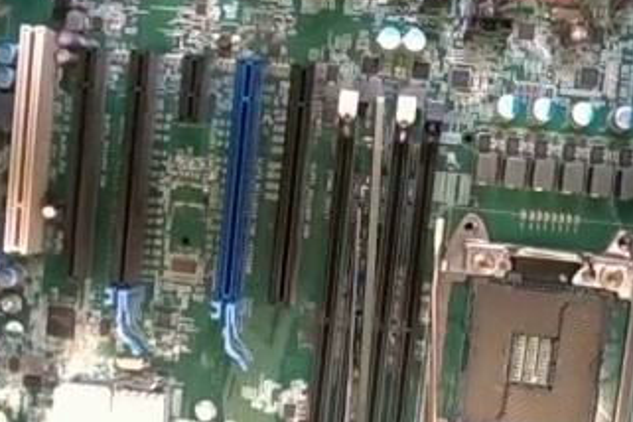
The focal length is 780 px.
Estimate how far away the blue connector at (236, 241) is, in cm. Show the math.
Actual size ≈ 10.9 cm
Opposite edges: (231, 357), (244, 58)
Size in pixels = √((244 − 231)² + (357 − 58)²) = 299 px
Distance = focal length × actual size ÷ size in pixels = 780 × 10.9 ÷ 299 = 28.4 cm
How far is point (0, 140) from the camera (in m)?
0.301
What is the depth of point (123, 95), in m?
0.296
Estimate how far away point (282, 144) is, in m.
0.292
